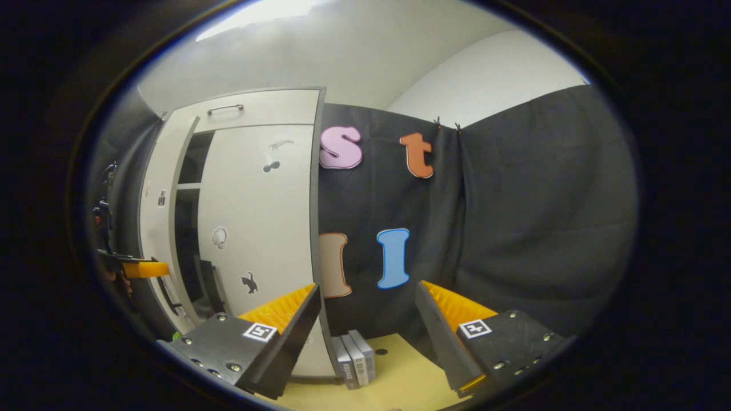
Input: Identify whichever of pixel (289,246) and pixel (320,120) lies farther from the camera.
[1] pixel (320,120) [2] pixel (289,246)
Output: 1
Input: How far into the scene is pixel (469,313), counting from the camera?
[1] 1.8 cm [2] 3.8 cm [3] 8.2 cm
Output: 3
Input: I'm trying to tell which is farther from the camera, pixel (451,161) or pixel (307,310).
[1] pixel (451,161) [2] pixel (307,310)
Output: 1
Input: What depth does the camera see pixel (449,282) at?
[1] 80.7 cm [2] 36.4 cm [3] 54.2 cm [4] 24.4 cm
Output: 1
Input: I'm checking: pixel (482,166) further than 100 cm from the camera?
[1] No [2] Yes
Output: 1
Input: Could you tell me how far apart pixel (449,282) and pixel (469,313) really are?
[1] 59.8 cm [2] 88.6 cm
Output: 2
